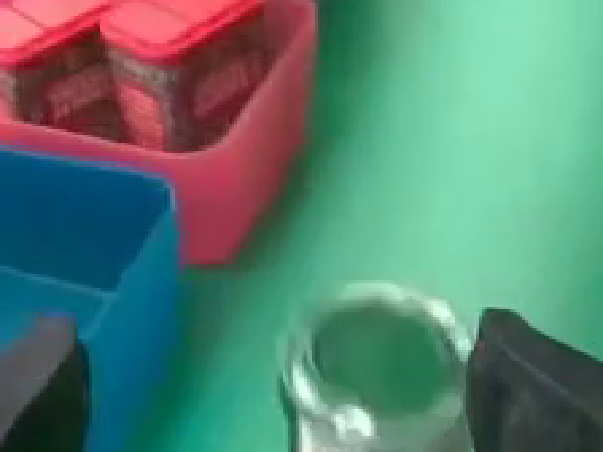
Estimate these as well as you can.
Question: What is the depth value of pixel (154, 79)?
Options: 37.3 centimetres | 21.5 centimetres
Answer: 37.3 centimetres

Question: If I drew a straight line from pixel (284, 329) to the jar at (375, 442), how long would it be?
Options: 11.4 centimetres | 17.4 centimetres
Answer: 17.4 centimetres

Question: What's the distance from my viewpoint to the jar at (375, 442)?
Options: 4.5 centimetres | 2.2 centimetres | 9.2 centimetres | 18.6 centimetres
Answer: 18.6 centimetres

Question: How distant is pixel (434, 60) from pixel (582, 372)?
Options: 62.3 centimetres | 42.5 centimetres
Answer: 42.5 centimetres

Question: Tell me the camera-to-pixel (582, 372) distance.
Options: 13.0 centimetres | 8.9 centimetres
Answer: 8.9 centimetres

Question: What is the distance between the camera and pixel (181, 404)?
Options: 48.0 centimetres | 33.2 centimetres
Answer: 33.2 centimetres

